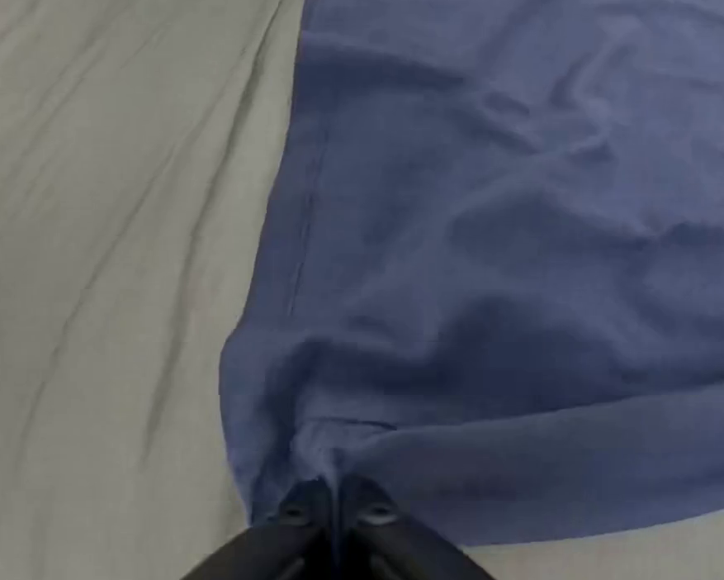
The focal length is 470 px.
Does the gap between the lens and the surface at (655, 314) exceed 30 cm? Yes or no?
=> No
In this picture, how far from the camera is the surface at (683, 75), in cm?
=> Approx. 24.0 cm
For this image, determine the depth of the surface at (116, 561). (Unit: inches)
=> Approx. 5.1 in
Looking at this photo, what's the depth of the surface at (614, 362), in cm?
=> Approx. 17.0 cm
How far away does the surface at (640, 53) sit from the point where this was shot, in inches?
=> Approx. 9.7 in
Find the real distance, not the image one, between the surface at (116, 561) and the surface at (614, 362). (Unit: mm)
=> Approx. 199 mm
